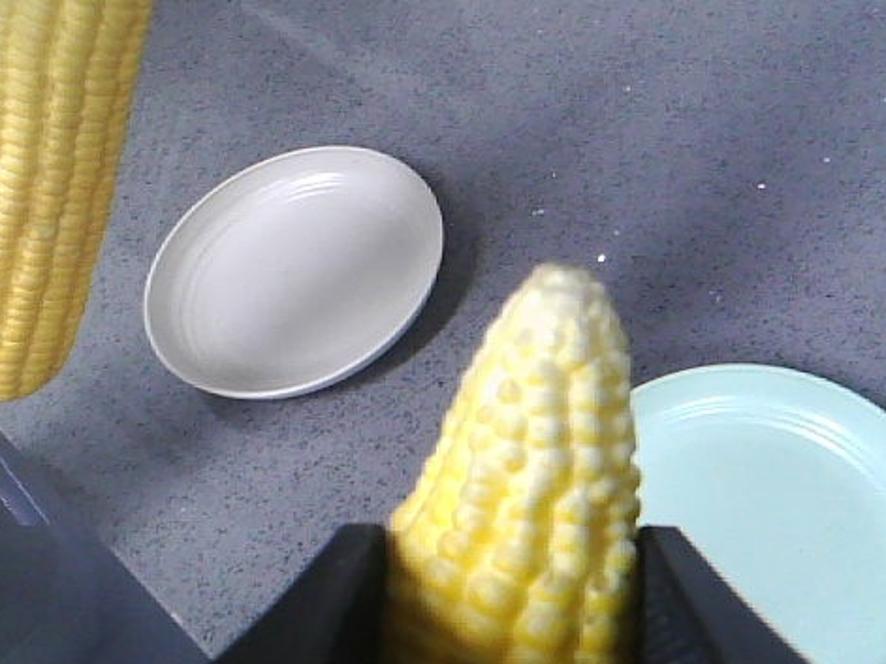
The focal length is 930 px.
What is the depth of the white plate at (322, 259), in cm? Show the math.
Real size ≈ 19.7 cm
Opposite edges: (152, 345), (435, 203)
Size in pixels = √((435 - 152)² + (345 - 203)²) = 317 px
Distance = focal length × real size / size in pixels = 930 × 19.7 / 317 = 57.8 cm
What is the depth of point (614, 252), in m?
0.572
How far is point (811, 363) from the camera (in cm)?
50.4
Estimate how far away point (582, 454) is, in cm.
10.4
